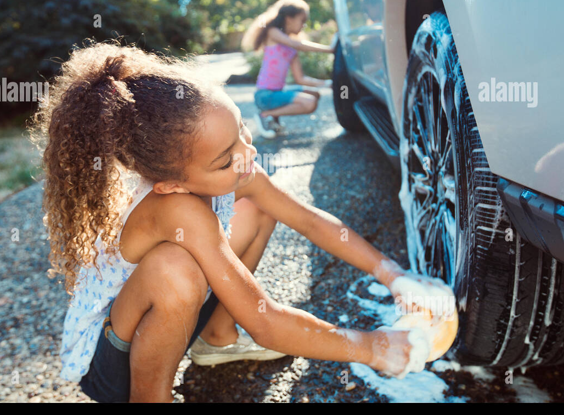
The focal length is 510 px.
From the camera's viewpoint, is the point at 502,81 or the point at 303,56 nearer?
the point at 502,81

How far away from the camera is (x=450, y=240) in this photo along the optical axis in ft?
4.89

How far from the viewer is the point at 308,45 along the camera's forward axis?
4.57m

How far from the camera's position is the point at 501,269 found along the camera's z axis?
1180mm

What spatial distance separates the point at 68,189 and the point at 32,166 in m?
3.44

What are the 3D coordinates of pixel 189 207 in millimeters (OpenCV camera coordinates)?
(-225, 0, 1217)

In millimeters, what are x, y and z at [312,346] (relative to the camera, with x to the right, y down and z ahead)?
(75, 344, 1268)

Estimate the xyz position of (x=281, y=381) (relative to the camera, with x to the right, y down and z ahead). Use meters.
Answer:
(0.00, 0.53, 1.56)

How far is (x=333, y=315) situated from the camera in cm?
185

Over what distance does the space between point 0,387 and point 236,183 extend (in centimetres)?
107

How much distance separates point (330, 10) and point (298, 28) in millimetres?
9030

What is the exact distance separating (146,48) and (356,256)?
6.87 metres

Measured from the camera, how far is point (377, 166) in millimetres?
3442

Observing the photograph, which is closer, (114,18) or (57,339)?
(57,339)

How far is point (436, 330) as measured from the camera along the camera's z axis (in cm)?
131

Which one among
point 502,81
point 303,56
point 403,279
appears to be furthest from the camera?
point 303,56

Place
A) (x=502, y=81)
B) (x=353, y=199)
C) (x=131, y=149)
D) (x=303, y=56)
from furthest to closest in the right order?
1. (x=303, y=56)
2. (x=353, y=199)
3. (x=131, y=149)
4. (x=502, y=81)

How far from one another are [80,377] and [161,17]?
8304mm

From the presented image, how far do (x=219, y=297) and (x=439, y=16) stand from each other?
40.9 inches

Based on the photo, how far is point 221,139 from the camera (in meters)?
1.23

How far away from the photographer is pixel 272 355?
1.67m

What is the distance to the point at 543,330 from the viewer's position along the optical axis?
126 cm

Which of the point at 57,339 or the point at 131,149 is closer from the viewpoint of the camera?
the point at 131,149
